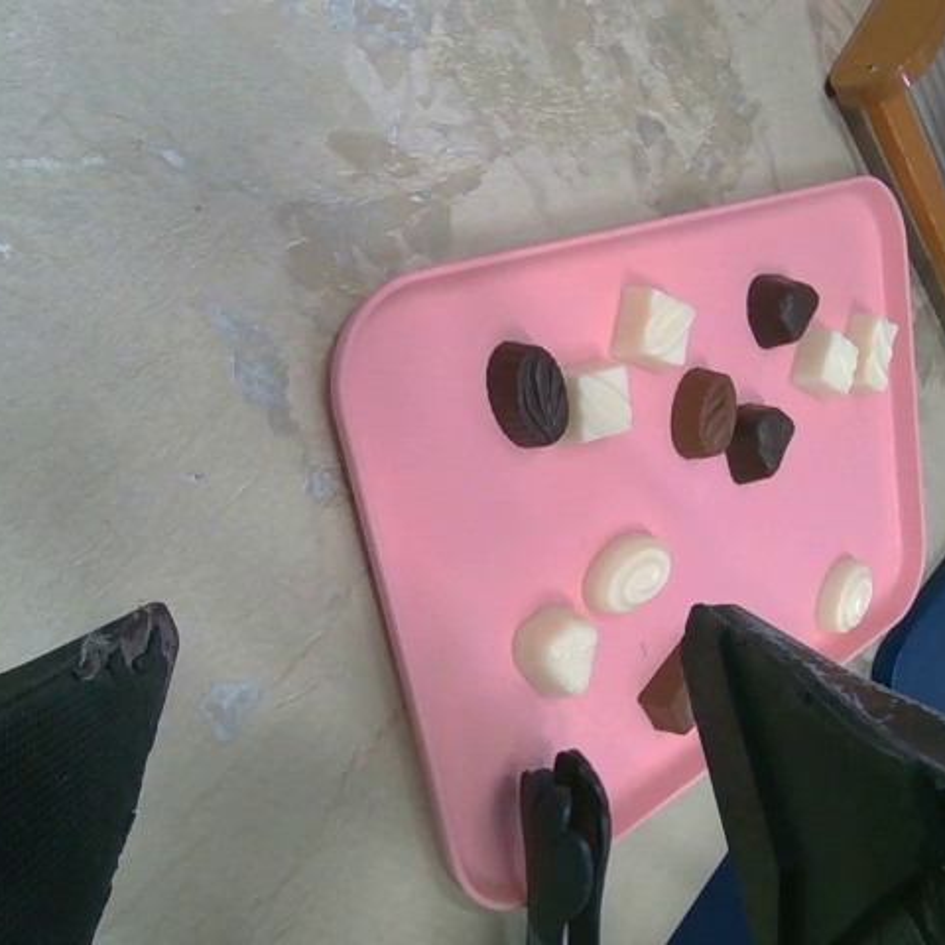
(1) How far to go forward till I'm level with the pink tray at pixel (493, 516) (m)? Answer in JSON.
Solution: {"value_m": 0.100}
